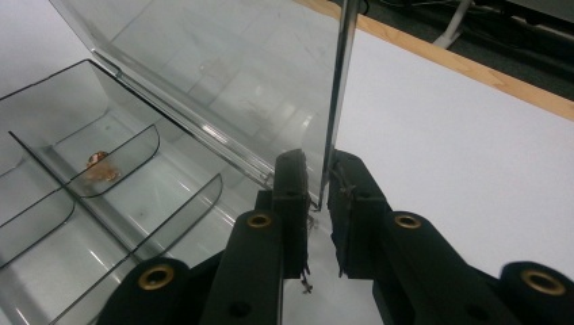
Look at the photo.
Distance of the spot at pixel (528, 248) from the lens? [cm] About 18.1cm.
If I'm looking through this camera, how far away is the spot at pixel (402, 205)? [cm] About 19.3cm.
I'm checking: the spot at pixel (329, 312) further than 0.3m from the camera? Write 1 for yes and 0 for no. 0
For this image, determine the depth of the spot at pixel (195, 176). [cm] About 19.3cm.
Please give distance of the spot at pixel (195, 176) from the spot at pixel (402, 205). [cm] About 13.7cm.
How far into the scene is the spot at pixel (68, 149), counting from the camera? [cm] About 20.1cm.
